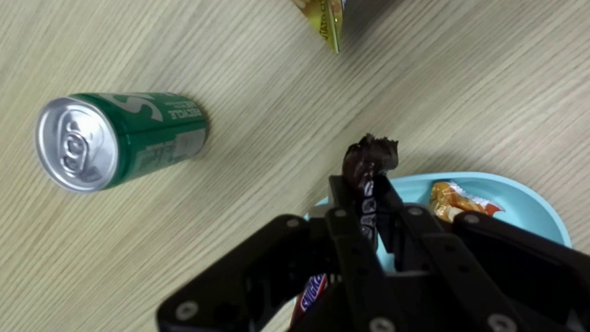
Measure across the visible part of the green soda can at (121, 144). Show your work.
True size ≈ 5.3 cm
Edges: (121, 94), (121, 183)
Size in the image = 183 − 94 = 89 px
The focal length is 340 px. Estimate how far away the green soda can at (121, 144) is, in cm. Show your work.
Distance = focal length × true size ÷ size in the image = 340 × 5.3 ÷ 89 = 20.2 cm
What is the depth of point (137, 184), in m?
0.30
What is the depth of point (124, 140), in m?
0.18
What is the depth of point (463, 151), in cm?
24.1
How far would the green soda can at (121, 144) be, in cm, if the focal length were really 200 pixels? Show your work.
Distance = focal length × true size ÷ size in the image = 200 × 5.3 ÷ 89 = 11.9 cm
